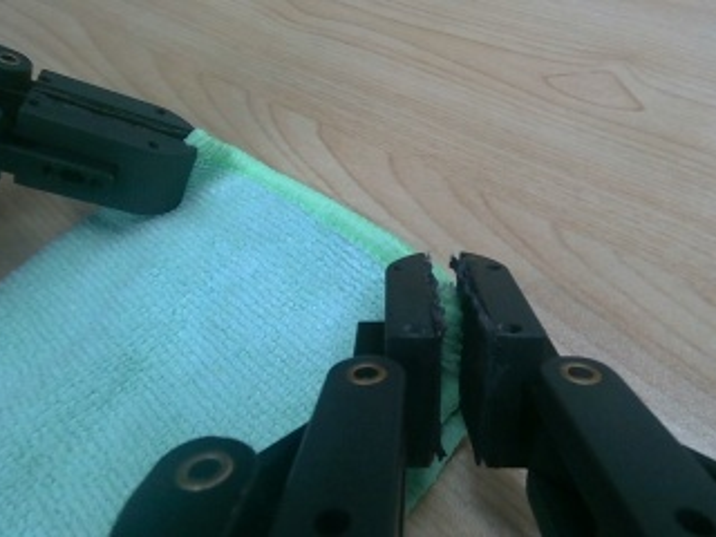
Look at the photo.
Answer this for the image: the surface at [522, 79] closer to the camera than the cloth at [153, 325]? (Y/N)
=> N
What's the distance from my viewpoint to the surface at [222, 139]?
=> 0.169 m
Camera distance of the surface at [227, 419]?
=> 0.094 m
between the surface at [567, 151] and the surface at [350, 419] which is further from camera
=> the surface at [567, 151]
Figure out whether the surface at [142, 274] or the surface at [517, 101] is nearer the camera.
=> the surface at [142, 274]
Work out how far the surface at [142, 274] is from the cloth at [153, 325].
=> 0.020 m
